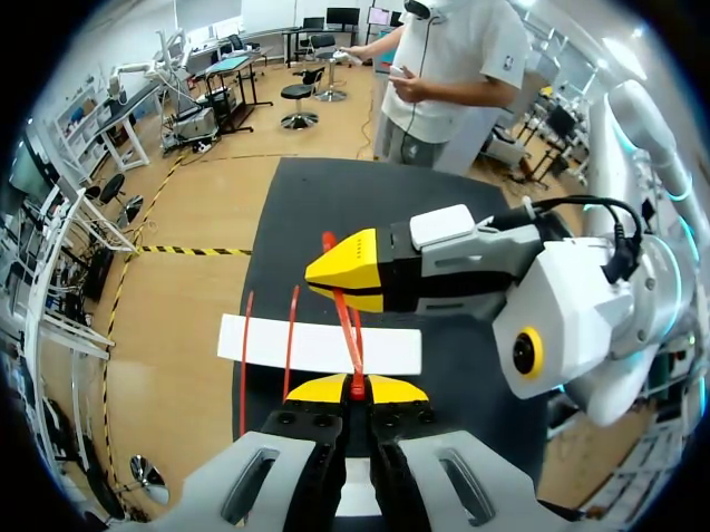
Pick the nearer of the long white block at (268, 344) and pixel (459, 152).
Answer: long white block at (268, 344)
Of pixel (321, 229) and pixel (480, 109), which sits deeper in the scene?
Answer: pixel (480, 109)
In the actual world, pixel (412, 176) is how far from the long white block at (268, 344)? [cm] Digits only.
Answer: 54.2
Of the two, pixel (457, 81) and pixel (280, 92), which is closest to the camera?
Answer: pixel (457, 81)
how far away is pixel (457, 81) from pixel (280, 92)
[cm] Digits only.
Answer: 286.5
